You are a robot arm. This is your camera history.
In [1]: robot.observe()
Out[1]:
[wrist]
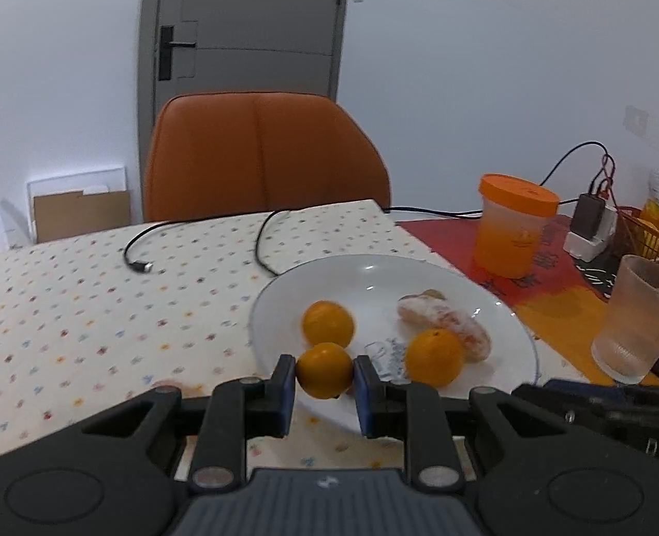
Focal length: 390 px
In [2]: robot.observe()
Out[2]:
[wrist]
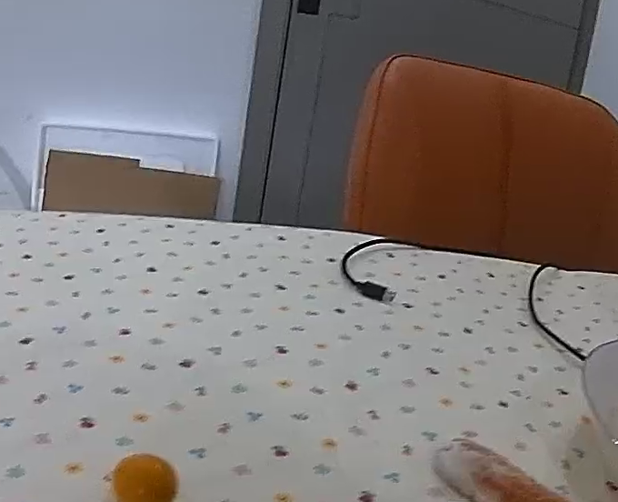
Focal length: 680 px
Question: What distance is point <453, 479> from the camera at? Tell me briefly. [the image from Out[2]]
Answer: I'd say 290 mm.

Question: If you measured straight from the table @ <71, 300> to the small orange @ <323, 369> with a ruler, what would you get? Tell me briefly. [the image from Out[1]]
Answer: Best guess: 286 mm.

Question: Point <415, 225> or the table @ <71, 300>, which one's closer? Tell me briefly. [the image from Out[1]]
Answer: That would be the table @ <71, 300>.

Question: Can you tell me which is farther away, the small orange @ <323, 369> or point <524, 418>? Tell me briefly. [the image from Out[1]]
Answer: The small orange @ <323, 369> sits farther back.

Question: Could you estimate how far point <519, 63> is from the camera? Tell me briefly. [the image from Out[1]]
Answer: I'd estimate 796 mm.

